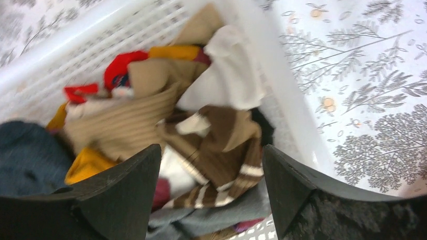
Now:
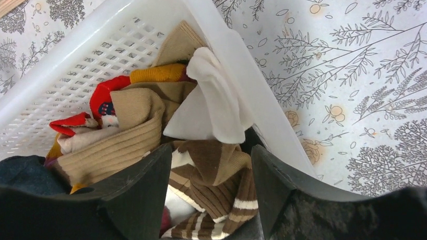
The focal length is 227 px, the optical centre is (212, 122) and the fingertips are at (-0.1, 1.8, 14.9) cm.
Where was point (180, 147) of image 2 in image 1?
[199, 111]
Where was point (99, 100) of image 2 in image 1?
[115, 71]
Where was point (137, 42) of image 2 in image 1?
[164, 17]
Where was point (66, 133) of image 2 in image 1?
[77, 100]
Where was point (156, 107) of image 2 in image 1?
[173, 79]
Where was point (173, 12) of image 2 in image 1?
out of view
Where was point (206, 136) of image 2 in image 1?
[222, 105]
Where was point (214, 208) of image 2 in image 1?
[221, 176]
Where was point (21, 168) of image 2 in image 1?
[25, 131]
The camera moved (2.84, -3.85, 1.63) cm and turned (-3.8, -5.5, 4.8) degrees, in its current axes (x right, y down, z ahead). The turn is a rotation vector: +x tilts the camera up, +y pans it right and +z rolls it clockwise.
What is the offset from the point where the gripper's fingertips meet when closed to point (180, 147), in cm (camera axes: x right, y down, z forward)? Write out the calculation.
Match in image 1: (199, 111)
Lens distortion: small
Without the rotation = (199, 111) rotated by (3.8, 5.5, -4.8) degrees = (219, 96)
Disparity in y = 96 - 147 = -51 px
Pixels from centre = 96 - 122 = -26 px
Depth = (focal length * move down - pixels from centre * move ahead) / disparity = (227 * (-3.85) - (-26) * 1.63) / (-51) = (-873.95 - (-42.38)) / (-51) = -831.57 / (-51) = 16.3 cm
Right of the camera = (x - centre x) * depth / focal length = (180 - 212) * 16.3 / 227 = -2.3 cm
Down from the camera = (y - centre y) * depth / focal length = (147 - 122) * 16.3 / 227 = 1.8 cm
From the fingertips = (right, down, depth) - fingertips = (-2.3, 1.8, 16.3) - (-0.1, 1.8, 14.9) = (-2.2, 0.0, 1.4) cm
Is that point where the fingertips would close? maybe
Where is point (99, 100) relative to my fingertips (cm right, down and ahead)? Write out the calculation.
Match in image 1: (115, 71)
Lens distortion: small
Without the rotation = (115, 71) rotated by (3.8, 5.5, -4.8) degrees = (134, 64)
Disparity in y = 64 - 100 = -36 px
Pixels from centre = 64 - 122 = -58 px
Depth = (focal length * move down - pixels from centre * move ahead) / disparity = (227 * (-3.85) - (-58) * 1.63) / (-36) = (-873.95 - (-94.54)) / (-36) = -779.41 / (-36) = 21.7 cm
Right of the camera = (x - centre x) * depth / focal length = (99 - 212) * 21.7 / 227 = -10.8 cm
Down from the camera = (y - centre y) * depth / focal length = (100 - 122) * 21.7 / 227 = -2.1 cm
From the fingertips = (right, down, depth) - fingertips = (-10.8, -2.1, 21.7) - (-0.1, 1.8, 14.9) = (-10.7, -3.9, 6.8) cm
Is that point where the fingertips would close? no
